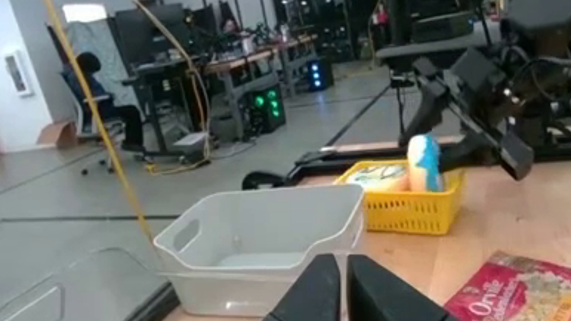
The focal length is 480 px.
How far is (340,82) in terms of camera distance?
609.3cm

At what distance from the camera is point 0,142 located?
582.2 cm

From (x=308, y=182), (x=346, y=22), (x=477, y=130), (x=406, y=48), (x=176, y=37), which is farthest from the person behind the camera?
(x=346, y=22)

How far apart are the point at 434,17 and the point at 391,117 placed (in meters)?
3.196

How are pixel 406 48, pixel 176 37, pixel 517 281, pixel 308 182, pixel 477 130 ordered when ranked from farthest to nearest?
1. pixel 176 37
2. pixel 406 48
3. pixel 308 182
4. pixel 477 130
5. pixel 517 281

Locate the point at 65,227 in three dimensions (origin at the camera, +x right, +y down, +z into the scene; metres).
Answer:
(-1.534, 0.467, 3.344)

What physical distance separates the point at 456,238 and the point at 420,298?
458 mm

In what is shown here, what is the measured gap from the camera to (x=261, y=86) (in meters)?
4.876

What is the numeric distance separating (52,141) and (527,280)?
6183 millimetres

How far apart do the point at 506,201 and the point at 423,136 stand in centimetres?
13.6

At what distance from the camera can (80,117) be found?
5.350 meters

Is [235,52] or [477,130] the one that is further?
[235,52]

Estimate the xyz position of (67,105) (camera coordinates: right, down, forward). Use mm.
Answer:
(-2606, -650, 5799)

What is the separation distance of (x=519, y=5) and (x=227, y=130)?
14.187ft

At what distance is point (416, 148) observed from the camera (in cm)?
52.9

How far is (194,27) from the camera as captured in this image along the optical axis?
176.61 inches

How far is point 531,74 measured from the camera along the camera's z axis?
50.9cm

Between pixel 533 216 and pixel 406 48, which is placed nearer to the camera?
pixel 533 216

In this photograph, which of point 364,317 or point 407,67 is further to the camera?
point 407,67

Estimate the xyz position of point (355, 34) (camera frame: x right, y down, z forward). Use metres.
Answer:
(0.805, -1.428, 5.533)

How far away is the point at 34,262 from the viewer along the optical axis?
283.5 cm

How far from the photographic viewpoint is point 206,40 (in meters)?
4.564

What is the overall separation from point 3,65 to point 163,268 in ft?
20.147
